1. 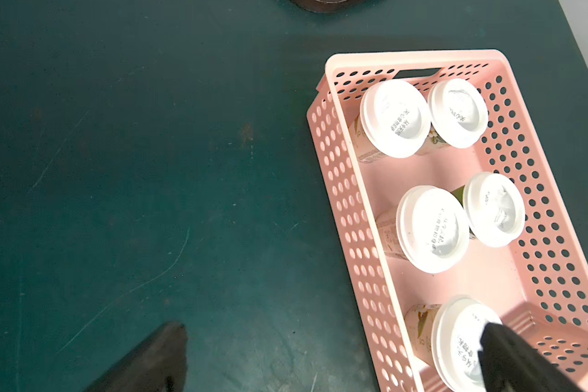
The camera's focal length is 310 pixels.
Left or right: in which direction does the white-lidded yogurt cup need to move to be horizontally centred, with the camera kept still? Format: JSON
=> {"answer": "left"}
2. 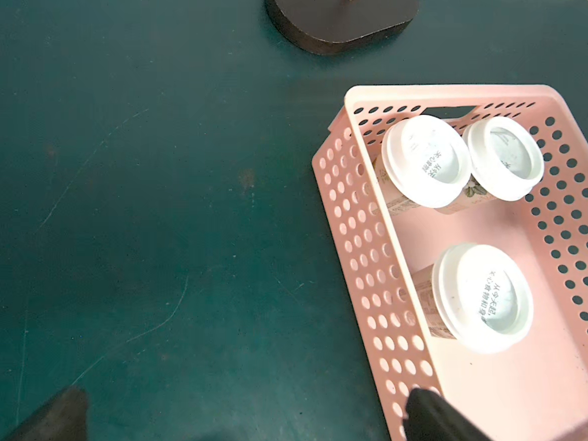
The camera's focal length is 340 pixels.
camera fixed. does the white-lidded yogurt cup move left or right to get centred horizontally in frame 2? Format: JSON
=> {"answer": "left"}
